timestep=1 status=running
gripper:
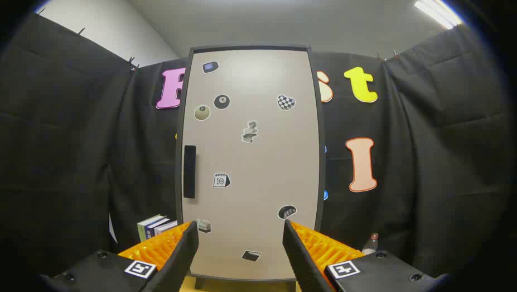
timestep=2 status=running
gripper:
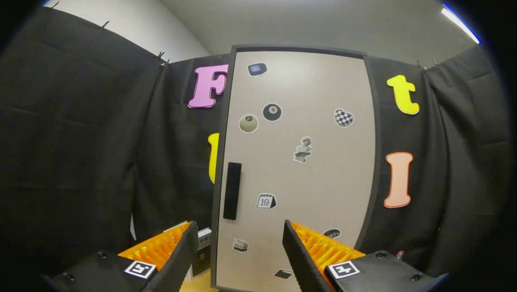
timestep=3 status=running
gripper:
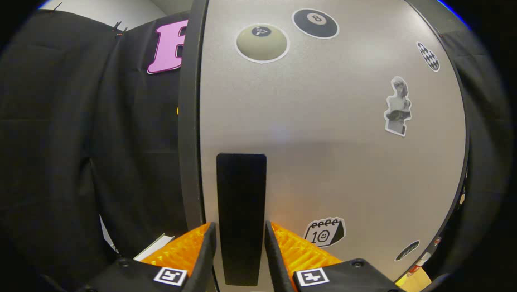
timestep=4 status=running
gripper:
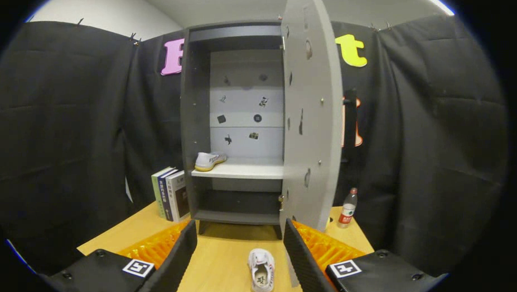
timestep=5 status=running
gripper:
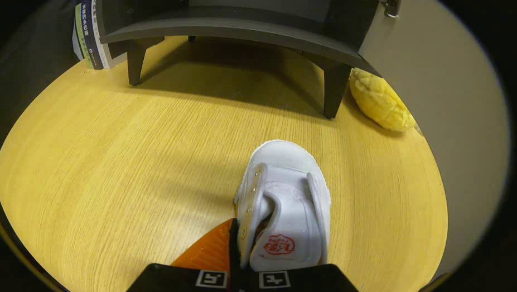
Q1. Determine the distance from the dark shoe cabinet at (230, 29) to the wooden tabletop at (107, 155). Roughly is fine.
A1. 21 cm

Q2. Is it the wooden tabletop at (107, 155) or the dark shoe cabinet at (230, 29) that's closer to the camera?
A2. the dark shoe cabinet

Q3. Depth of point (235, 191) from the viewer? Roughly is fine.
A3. 16 cm

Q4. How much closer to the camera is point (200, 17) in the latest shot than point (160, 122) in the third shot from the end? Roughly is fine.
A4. 49 cm

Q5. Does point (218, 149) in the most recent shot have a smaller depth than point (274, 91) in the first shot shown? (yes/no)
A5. yes

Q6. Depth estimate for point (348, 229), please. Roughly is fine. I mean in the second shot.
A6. 35 cm

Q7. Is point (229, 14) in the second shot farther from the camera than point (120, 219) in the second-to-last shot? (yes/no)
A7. yes

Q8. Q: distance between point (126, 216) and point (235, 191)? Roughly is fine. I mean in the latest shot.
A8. 11 cm

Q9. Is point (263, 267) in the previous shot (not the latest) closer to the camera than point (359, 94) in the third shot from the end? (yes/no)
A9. no

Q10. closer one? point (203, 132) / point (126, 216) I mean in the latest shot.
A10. point (126, 216)

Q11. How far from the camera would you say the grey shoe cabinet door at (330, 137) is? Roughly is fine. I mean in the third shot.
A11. 14 cm

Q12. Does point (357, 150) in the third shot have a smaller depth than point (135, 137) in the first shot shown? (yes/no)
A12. yes

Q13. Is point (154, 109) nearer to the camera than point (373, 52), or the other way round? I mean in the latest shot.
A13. point (373, 52)

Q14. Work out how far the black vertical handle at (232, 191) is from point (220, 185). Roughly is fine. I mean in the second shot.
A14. 3 cm

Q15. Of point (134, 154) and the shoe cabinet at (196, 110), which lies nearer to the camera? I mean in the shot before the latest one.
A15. the shoe cabinet at (196, 110)

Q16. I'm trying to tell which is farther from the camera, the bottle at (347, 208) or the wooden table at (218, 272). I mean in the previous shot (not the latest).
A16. the bottle

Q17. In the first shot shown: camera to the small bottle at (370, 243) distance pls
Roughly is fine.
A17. 71 cm

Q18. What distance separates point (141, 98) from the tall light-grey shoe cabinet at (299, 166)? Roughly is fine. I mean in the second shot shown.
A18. 114 cm

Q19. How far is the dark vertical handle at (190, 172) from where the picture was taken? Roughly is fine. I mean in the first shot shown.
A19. 42 cm

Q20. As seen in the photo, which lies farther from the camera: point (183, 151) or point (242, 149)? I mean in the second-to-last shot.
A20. point (242, 149)

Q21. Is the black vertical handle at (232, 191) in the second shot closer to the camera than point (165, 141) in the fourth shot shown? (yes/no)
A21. yes

